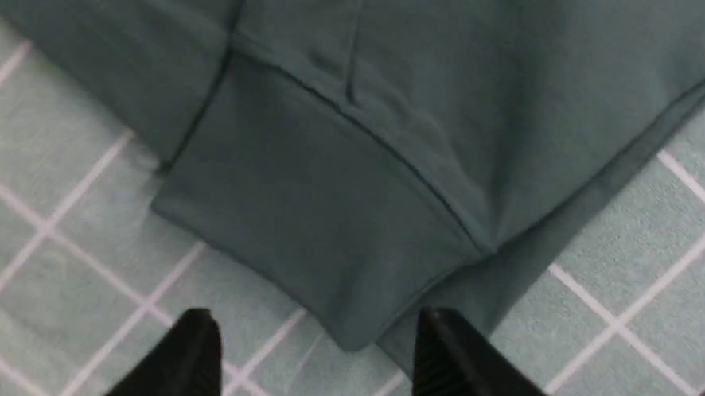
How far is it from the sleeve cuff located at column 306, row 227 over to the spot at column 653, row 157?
Taking depth into account, the sleeve cuff located at column 306, row 227 and the spot at column 653, row 157 are 11.5 centimetres apart.
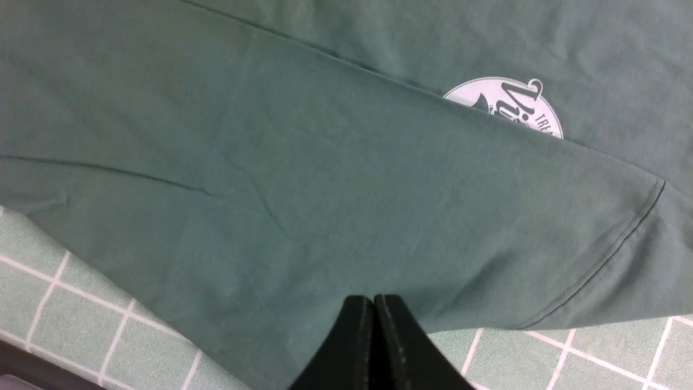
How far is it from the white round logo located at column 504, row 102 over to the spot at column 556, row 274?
Taking depth into account, the white round logo located at column 504, row 102 and the spot at column 556, row 274 are 10.5 centimetres apart.
